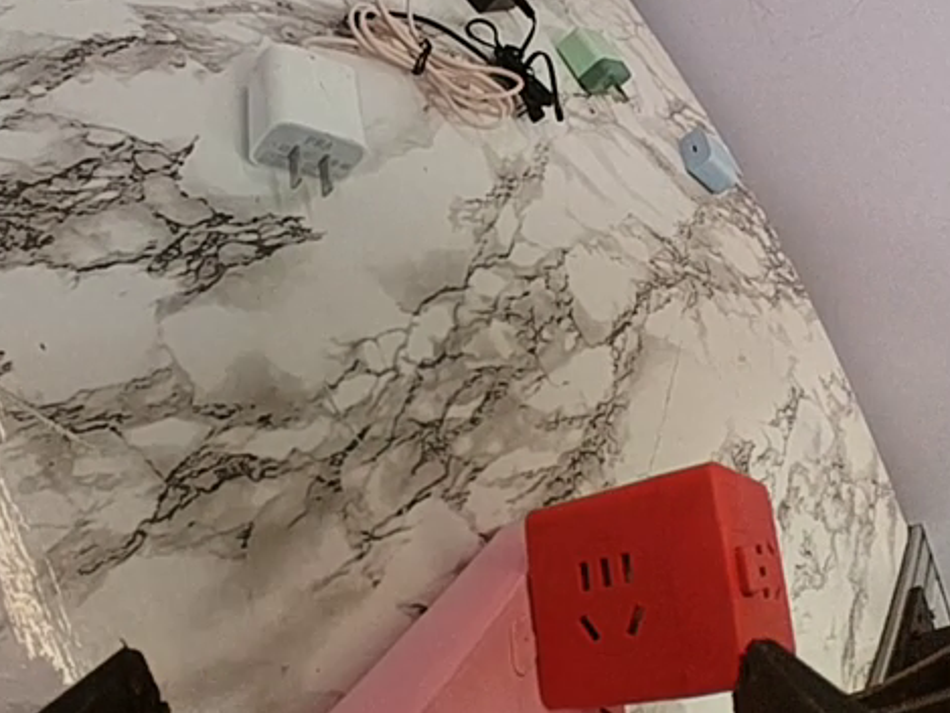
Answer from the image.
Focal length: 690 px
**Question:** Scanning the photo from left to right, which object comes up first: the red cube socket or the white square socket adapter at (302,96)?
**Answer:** the white square socket adapter

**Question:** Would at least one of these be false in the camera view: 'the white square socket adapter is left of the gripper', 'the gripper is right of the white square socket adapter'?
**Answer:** no

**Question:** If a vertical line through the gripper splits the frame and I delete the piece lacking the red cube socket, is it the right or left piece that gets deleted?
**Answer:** left

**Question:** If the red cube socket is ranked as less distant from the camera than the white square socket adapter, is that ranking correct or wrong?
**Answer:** correct

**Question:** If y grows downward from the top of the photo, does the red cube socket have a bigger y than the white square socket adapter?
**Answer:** yes

